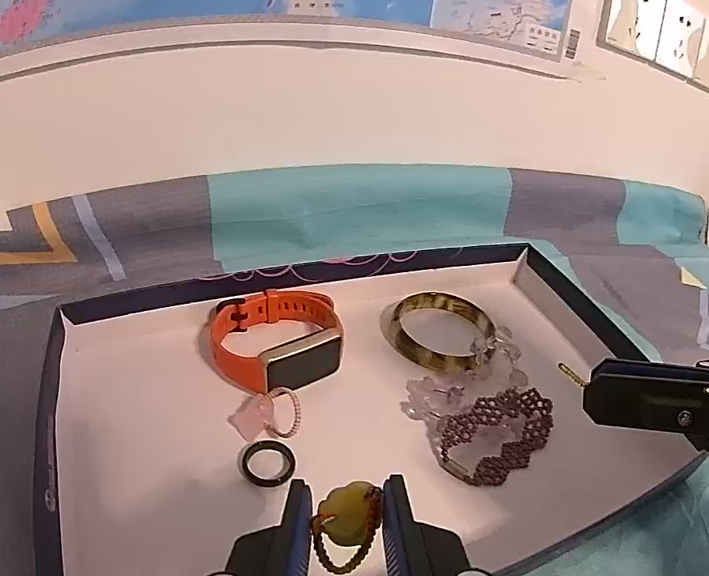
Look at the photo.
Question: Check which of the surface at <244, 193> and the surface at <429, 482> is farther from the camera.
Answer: The surface at <244, 193>.

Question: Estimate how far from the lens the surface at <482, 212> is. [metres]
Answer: 0.410 m.

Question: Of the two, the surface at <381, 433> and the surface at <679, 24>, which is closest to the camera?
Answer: The surface at <381, 433>.

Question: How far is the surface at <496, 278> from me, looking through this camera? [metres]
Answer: 0.327 m.

